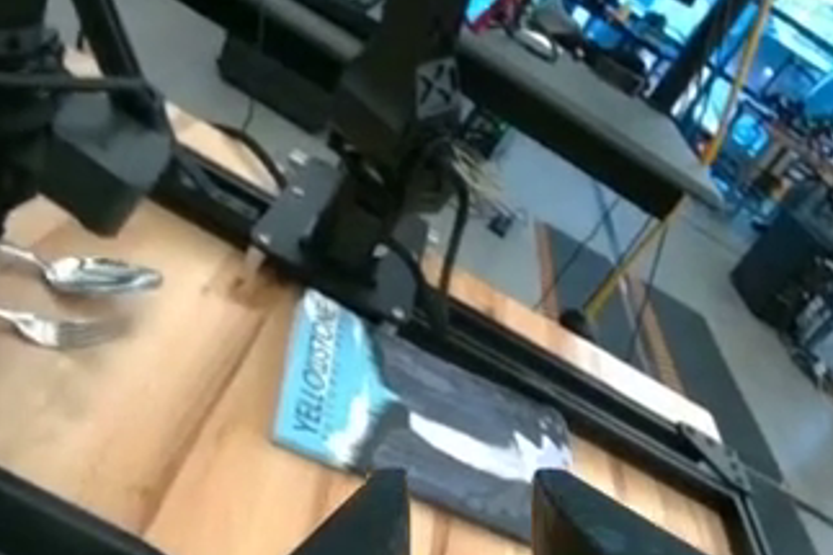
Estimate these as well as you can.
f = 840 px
What is the depth gap between the gripper fingertips and the spoon at (78,274), along the approach direction only, in centimeters? Tell me briefly.
The spoon at (78,274) is 35.9 cm ahead.

Q: lateral offset of the spoon at (78,274) from the end effector's fingertips. Use centimeters. Tell me briefly.
19.4 cm to the left to line up with the spoon at (78,274).

